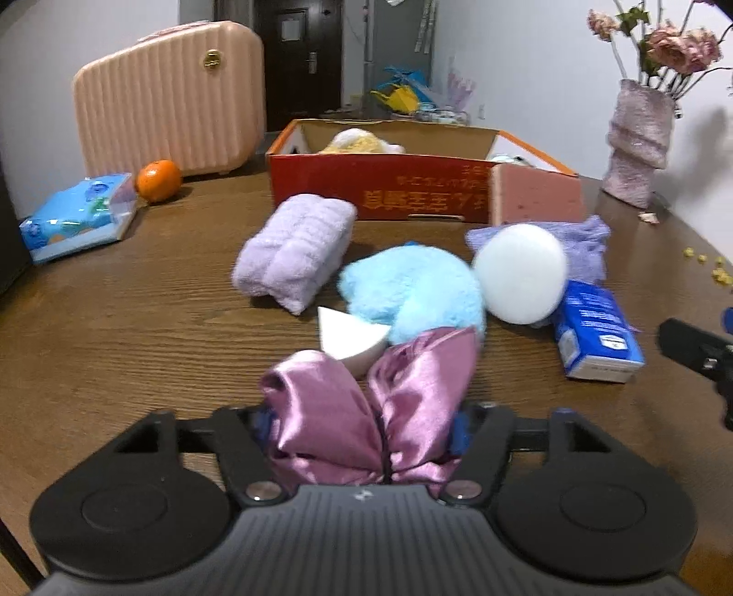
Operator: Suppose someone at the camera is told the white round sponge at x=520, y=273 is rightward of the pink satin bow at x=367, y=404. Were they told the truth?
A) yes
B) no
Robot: A
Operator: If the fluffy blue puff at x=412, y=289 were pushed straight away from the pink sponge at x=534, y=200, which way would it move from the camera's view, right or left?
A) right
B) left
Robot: B
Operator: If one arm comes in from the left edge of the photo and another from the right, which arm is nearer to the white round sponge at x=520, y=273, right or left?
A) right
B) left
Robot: A
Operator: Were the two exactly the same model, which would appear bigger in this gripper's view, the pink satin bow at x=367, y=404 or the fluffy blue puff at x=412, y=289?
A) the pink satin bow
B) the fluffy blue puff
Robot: A
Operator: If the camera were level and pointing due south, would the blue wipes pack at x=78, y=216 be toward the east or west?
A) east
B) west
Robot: A
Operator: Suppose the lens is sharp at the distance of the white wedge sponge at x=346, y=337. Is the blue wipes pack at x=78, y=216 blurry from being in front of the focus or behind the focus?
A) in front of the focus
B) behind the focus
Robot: B
